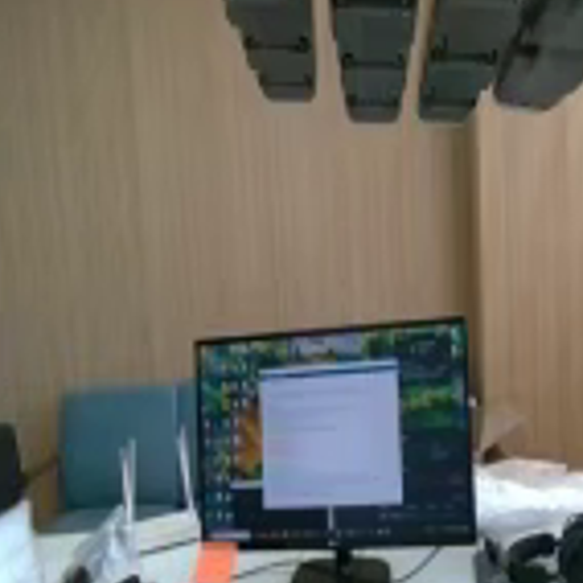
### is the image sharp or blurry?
blurry, low detail

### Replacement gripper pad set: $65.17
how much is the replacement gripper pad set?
$65.17

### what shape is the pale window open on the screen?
It's a rectangle, a bit taller than it is wide.

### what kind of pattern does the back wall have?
fine vertical wood grain

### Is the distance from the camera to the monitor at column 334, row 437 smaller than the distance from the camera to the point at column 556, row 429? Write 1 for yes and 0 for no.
1

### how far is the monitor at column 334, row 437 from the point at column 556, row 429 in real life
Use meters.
approx. 1.80 m

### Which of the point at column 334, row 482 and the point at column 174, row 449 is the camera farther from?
the point at column 174, row 449

